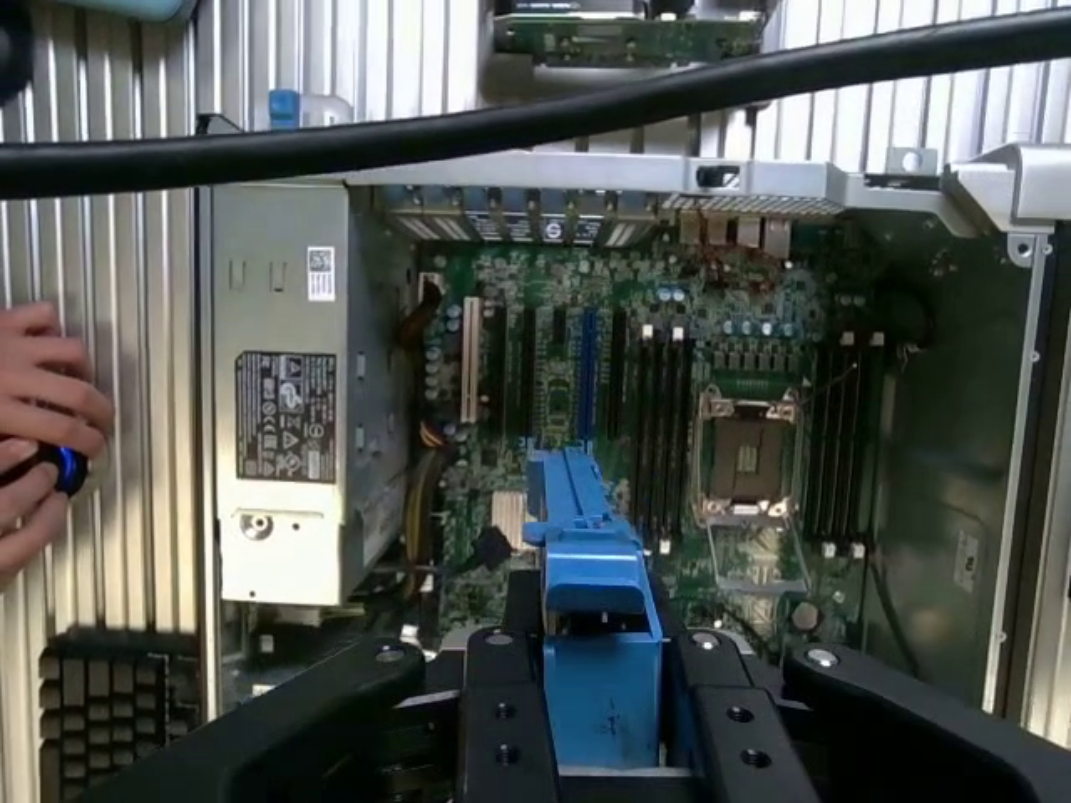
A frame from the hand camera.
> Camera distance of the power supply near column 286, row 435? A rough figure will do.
About 325 millimetres.
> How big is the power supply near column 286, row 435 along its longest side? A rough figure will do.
About 207 millimetres.
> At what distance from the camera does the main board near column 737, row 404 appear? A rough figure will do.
About 463 millimetres.
